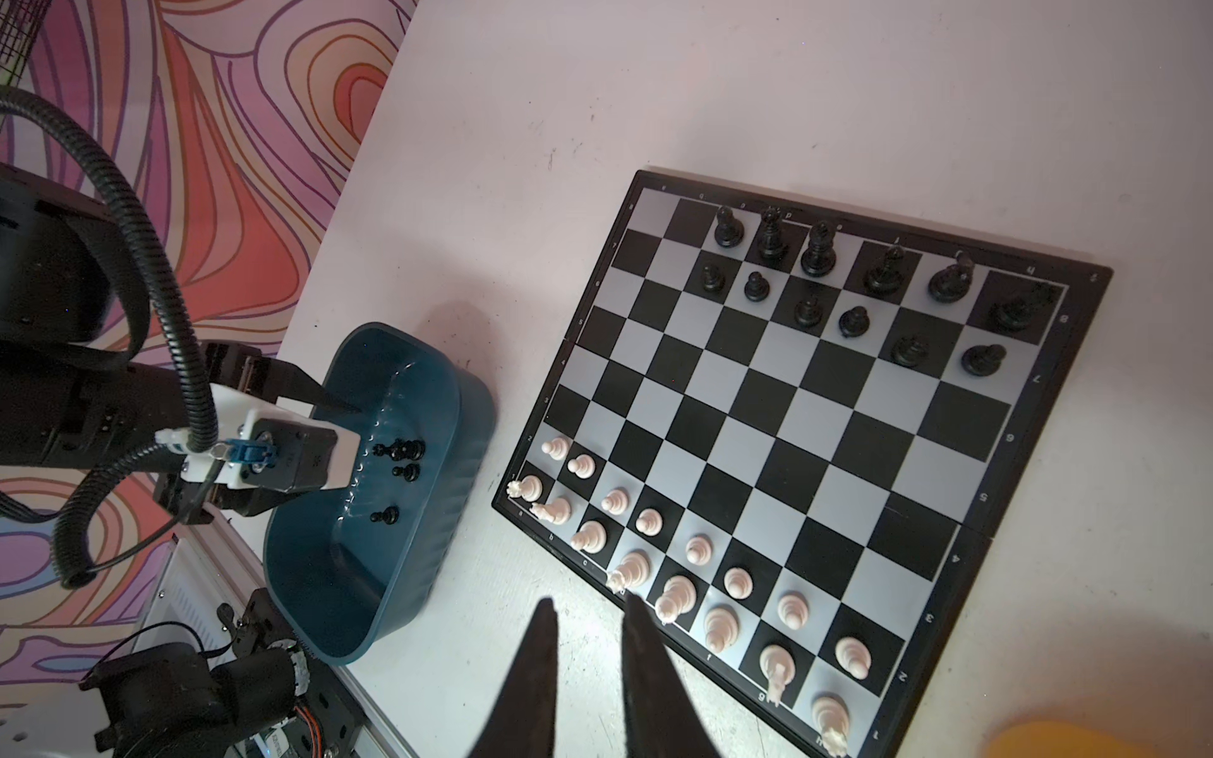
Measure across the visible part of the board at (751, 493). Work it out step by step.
Actual size: about 28.4 cm
Edge pixels: (679, 654), (876, 219)
Apparent size = sqrt((876 - 679)^2 + (654 - 219)^2) = 478 px
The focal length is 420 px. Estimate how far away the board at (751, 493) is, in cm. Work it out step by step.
Distance from the camera = focal length * actual size / apparent size = 420 * 28.4 / 478 = 25.0 cm
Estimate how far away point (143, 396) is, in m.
0.230
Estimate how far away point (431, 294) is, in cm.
44.5
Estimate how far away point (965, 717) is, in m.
0.219
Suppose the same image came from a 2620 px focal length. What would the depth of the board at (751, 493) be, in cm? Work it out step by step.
Distance from the camera = focal length * actual size / apparent size = 2620 * 28.4 / 478 = 155.7 cm
